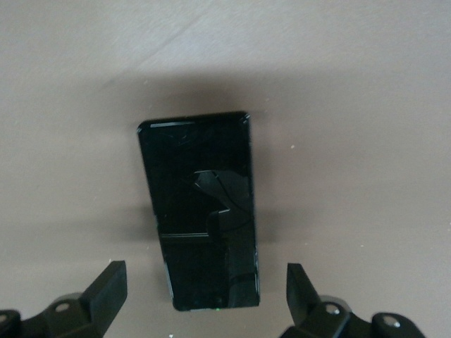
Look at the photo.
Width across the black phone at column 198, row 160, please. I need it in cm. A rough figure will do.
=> approx. 7 centimeters
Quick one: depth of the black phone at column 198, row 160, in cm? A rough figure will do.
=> approx. 18 centimeters
